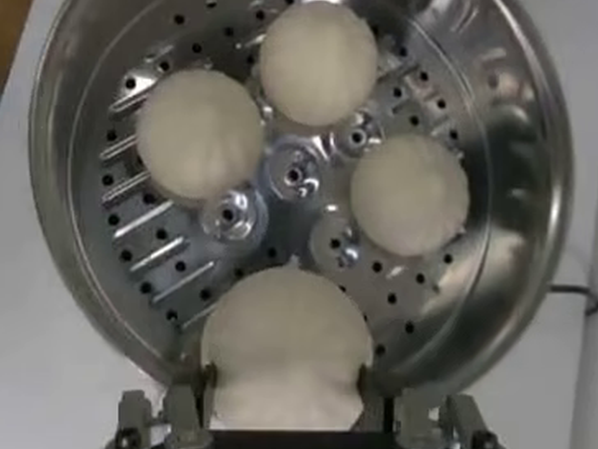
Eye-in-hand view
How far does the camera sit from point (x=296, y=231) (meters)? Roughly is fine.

Close to 0.36 meters.

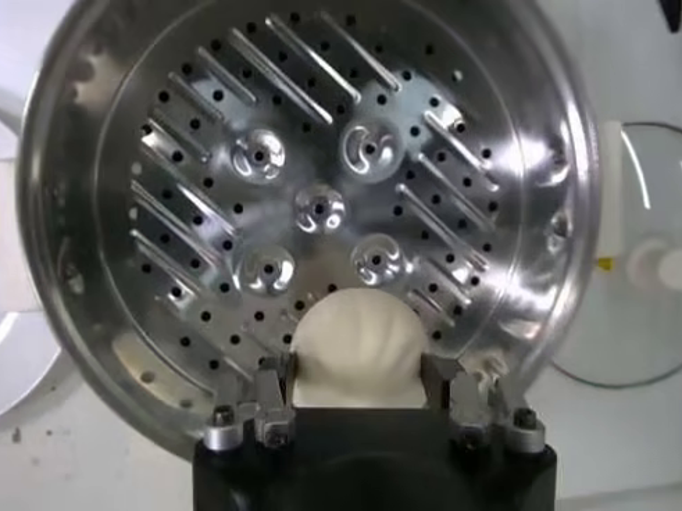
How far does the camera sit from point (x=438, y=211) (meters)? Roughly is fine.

Close to 0.31 meters.

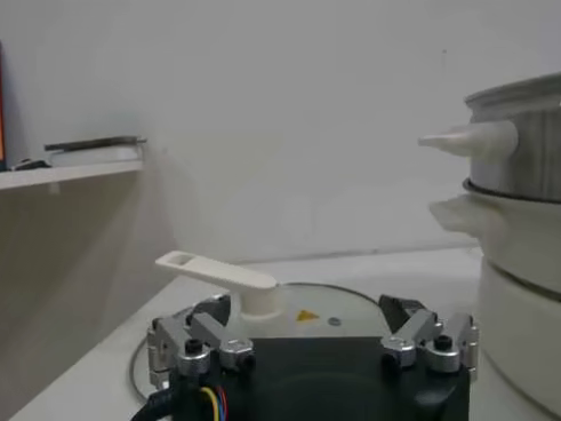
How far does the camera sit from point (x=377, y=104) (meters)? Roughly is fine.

Close to 0.63 meters.

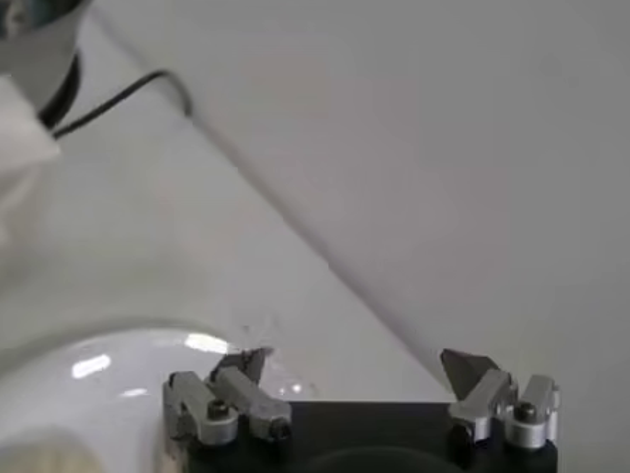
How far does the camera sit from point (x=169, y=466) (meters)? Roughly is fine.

Close to 0.32 meters.

